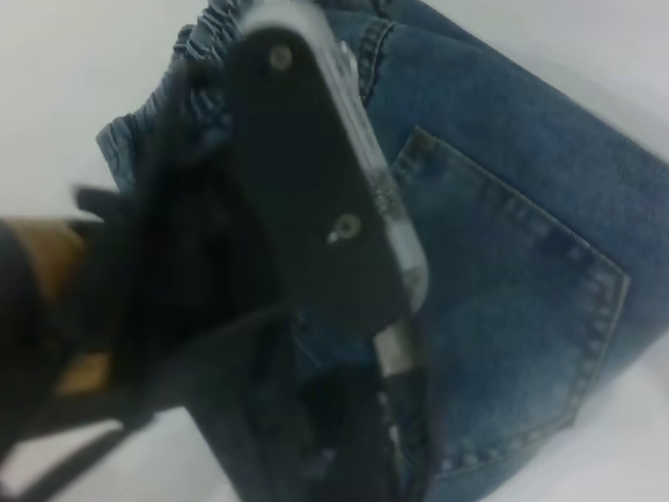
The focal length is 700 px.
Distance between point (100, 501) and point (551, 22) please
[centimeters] 38.0 centimeters.
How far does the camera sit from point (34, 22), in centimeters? 49.8 centimeters.
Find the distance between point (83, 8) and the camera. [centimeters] 47.4 centimeters.
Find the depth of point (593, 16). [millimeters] 313 millimeters.
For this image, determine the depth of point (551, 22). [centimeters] 32.2 centimeters.
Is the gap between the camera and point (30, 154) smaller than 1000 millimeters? Yes.
